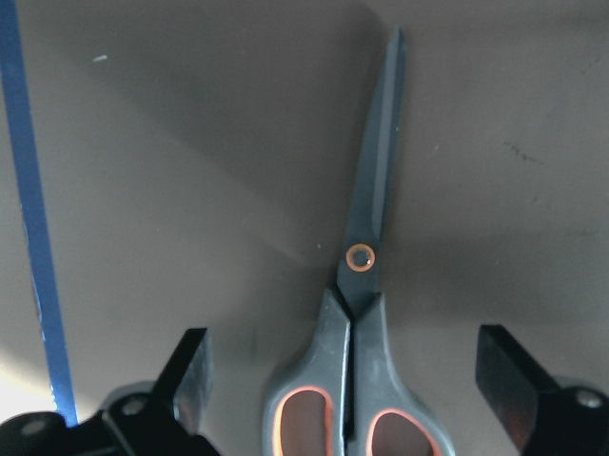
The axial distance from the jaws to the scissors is 0.3 inches.
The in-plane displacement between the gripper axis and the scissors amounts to 0.1 inches right and 0.6 inches down.
